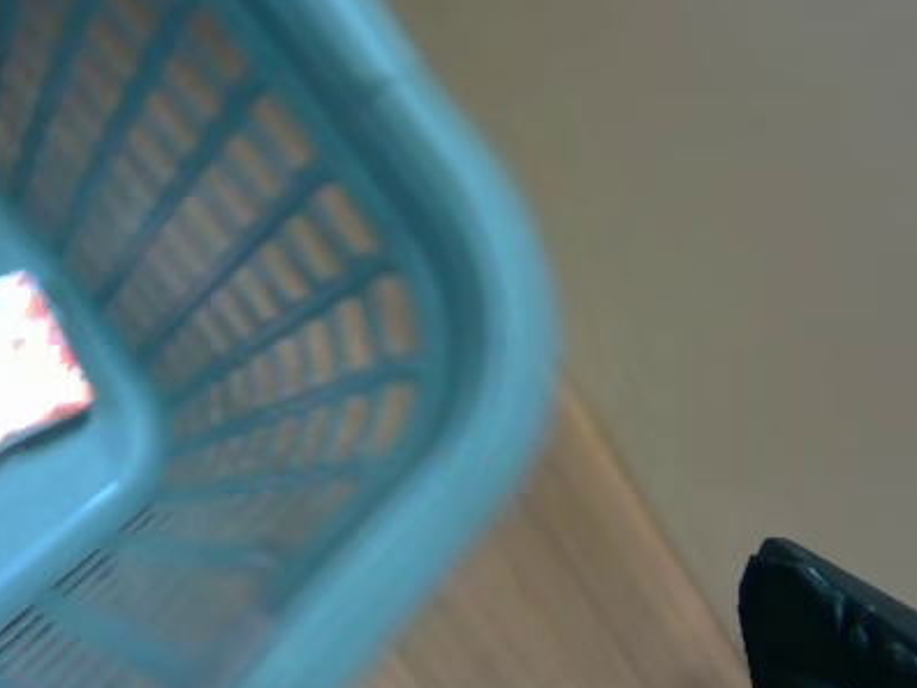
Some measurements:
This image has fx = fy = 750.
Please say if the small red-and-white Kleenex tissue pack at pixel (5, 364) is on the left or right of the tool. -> left
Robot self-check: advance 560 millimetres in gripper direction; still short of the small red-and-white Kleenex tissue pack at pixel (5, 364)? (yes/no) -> no
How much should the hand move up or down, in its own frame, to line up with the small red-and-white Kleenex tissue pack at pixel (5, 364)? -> down: 104 millimetres
